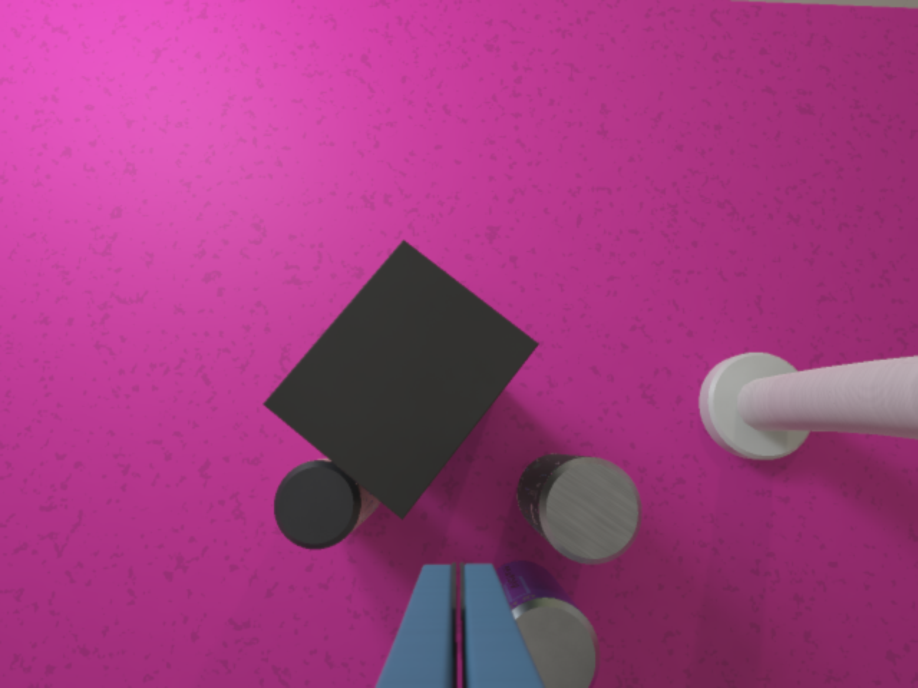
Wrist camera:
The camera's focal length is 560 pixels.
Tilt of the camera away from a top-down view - 10 deg
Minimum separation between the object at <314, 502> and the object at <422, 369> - 0.01 m
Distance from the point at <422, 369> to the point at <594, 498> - 0.15 m
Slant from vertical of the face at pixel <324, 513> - 90 deg
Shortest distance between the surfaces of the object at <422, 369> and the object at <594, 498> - 0.06 m
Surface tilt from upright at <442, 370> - 90 deg
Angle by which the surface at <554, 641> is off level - 0 deg
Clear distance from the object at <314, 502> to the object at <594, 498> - 0.11 m
